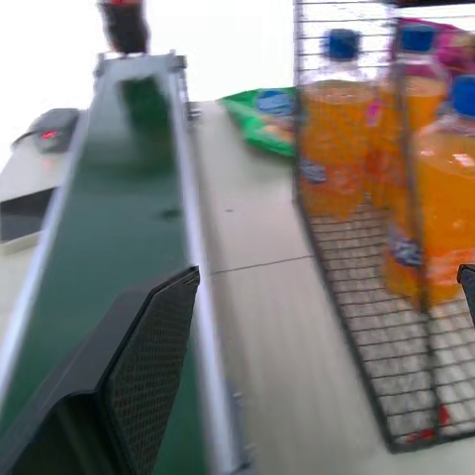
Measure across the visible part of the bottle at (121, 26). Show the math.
Physical size ≈ 5.3 cm
Edges: (104, 29), (146, 22)
Size in the image = √((146 − 104)² + (29 − 22)²) = 43 px
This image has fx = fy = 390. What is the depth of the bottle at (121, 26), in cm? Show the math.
Depth = focal length × physical size / size in the image = 390 × 5.3 / 43 = 48.1 cm
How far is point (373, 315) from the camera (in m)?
0.290
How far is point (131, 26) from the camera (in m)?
0.503
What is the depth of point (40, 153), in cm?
49.3
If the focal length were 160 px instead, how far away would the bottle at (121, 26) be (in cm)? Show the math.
Depth = focal length × physical size / size in the image = 160 × 5.3 / 43 = 19.7 cm
